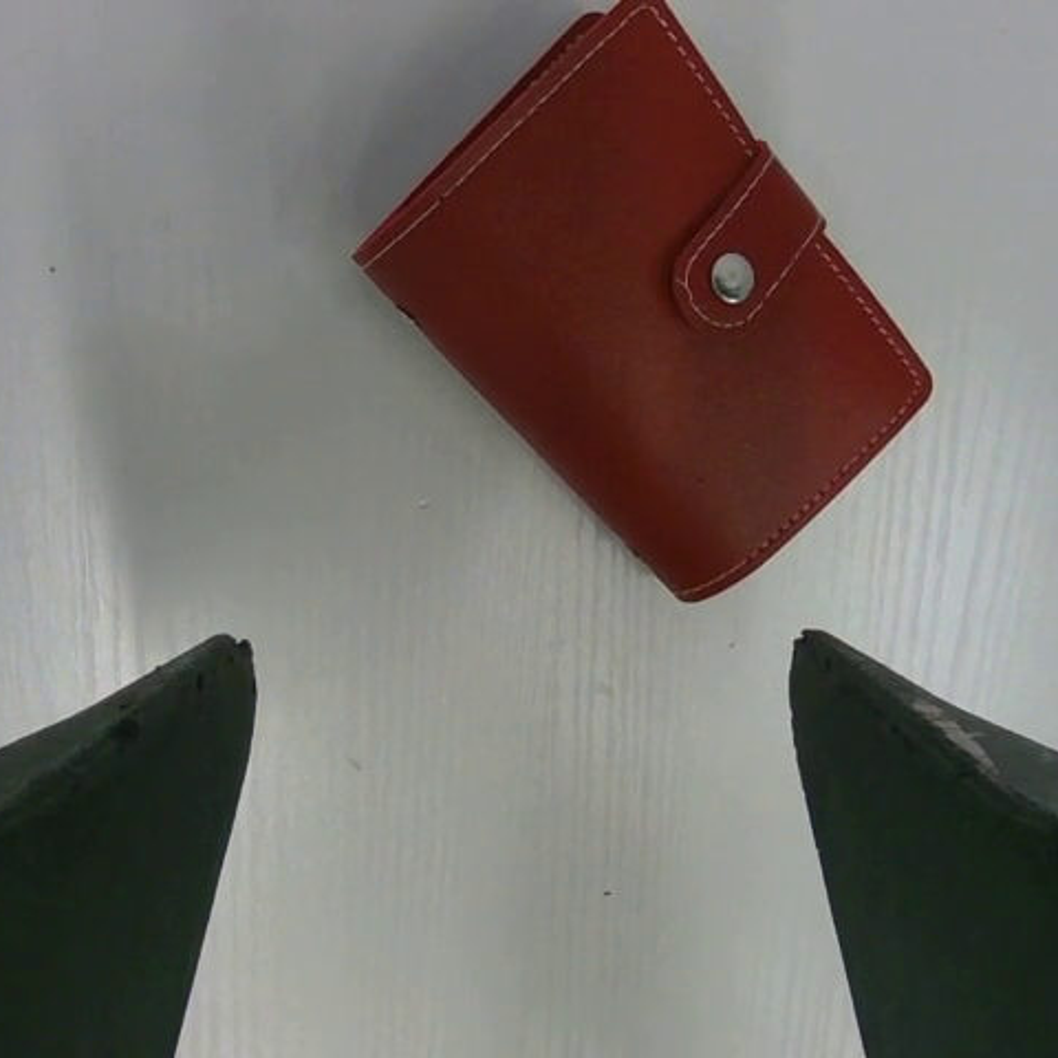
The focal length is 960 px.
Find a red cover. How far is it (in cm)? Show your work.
Pixel: (706, 406)
Edge pixels: (489, 112), (846, 482)
Size in the image = sqrt((846 - 489)^2 + (482 - 112)^2) = 514 px
True size ≈ 10.4 cm
Depth = focal length * true size / size in the image = 960 * 10.4 / 514 = 19.4 cm
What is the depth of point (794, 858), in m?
0.258
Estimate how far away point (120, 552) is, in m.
0.197
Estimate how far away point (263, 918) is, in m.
0.223
